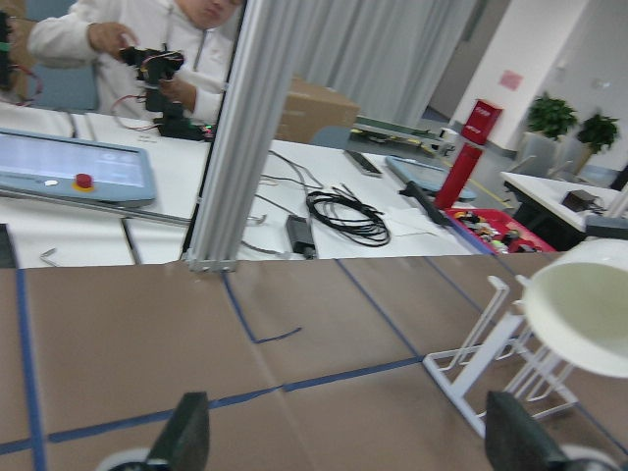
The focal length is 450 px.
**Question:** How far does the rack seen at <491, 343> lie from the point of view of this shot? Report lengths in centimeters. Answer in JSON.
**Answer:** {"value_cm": 57.7}

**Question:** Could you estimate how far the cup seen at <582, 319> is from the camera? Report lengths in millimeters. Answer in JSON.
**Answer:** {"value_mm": 378}

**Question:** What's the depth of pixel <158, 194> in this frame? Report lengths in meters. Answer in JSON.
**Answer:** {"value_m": 0.930}

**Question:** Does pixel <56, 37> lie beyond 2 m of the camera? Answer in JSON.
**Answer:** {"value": false}

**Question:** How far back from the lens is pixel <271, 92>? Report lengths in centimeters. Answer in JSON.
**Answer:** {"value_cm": 53.2}

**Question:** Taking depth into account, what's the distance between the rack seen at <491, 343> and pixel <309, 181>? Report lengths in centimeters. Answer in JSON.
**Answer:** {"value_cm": 78.9}

